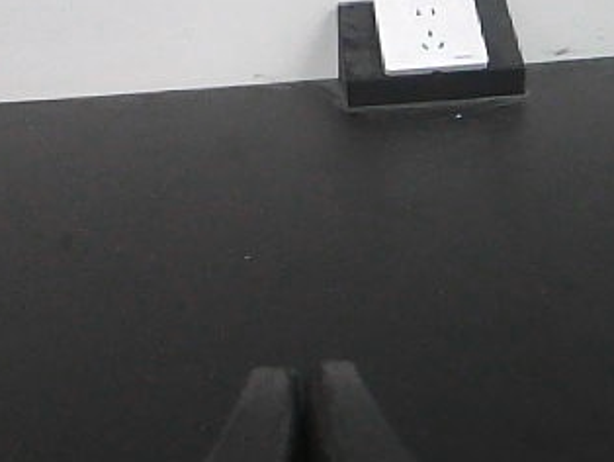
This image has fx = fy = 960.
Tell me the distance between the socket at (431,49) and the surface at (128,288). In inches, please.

Close to 14.4in.

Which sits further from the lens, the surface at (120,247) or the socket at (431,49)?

Probably the socket at (431,49).

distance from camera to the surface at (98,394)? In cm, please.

About 44.2cm.

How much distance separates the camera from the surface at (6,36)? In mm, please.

It's roughly 826mm from the lens.

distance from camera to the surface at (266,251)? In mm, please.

560mm.

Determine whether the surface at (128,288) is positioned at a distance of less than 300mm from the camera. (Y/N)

N

